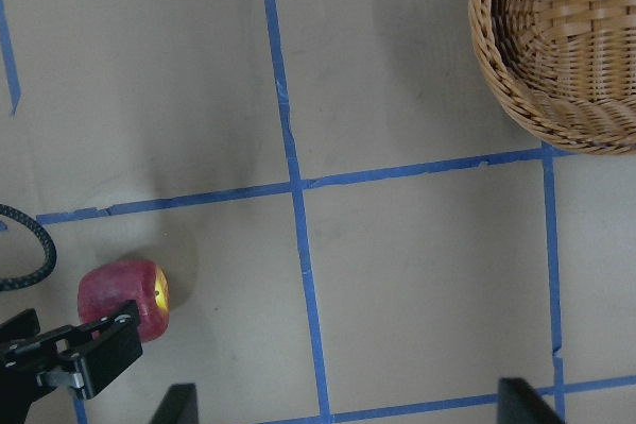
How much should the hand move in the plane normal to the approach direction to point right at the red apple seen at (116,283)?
17.4 cm left, 2.9 cm down
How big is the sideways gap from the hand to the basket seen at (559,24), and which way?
20.5 cm right
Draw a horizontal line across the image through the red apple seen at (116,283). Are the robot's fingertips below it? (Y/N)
Y
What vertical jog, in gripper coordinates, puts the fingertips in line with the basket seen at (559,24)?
19.1 cm up
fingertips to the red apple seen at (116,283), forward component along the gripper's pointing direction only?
25.2 cm
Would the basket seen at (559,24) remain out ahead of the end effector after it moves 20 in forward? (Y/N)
N
